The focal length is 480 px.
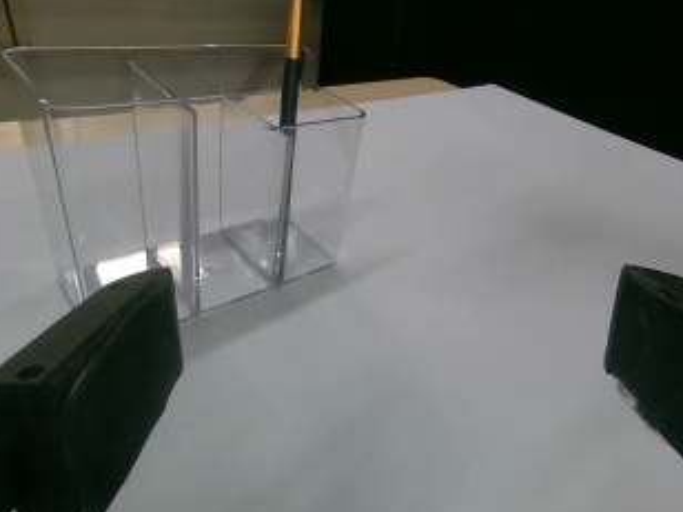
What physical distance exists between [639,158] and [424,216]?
30.6 cm

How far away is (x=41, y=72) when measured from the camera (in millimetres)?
176

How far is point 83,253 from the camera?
0.168 meters

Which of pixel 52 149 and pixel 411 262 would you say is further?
pixel 411 262

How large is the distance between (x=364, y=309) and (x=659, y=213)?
0.296 m

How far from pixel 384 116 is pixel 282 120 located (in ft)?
0.877

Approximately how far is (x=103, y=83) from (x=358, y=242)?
0.515 ft

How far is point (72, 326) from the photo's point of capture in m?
0.071

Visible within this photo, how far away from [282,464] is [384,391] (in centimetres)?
5.4

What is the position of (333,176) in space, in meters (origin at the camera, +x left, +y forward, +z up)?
(0.004, 0.225, 0.037)

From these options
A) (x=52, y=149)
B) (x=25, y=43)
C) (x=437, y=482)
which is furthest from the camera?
(x=25, y=43)

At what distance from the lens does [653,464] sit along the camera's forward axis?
0.633 ft

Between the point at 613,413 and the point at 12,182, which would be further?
the point at 12,182

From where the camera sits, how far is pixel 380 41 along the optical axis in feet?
4.772

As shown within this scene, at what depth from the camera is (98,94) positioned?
0.192 metres

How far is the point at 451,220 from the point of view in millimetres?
330

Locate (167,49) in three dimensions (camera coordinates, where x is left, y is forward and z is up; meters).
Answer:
(0.074, 0.204, 0.088)

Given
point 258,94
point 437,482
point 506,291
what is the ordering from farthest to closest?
point 506,291, point 258,94, point 437,482

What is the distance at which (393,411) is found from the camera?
19.5 centimetres

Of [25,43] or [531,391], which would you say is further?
[25,43]

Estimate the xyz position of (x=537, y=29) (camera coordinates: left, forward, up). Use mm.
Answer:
(-497, 1207, 573)

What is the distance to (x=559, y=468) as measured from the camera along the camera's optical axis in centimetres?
18.5

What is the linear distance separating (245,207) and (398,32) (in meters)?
1.434
